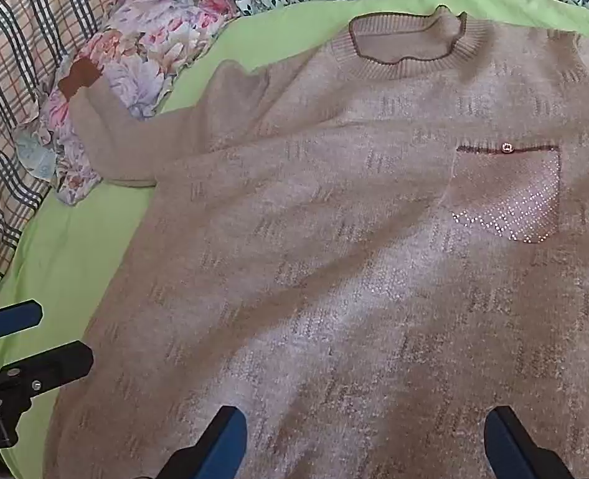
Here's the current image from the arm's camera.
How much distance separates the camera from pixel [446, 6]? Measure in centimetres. 37.4 centimetres
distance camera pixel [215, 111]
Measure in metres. 0.388 metres
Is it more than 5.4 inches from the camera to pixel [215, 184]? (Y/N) Y
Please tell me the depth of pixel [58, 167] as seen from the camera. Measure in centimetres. 56.3 centimetres
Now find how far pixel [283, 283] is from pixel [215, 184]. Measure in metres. 0.135 metres
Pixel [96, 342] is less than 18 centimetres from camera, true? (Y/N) N
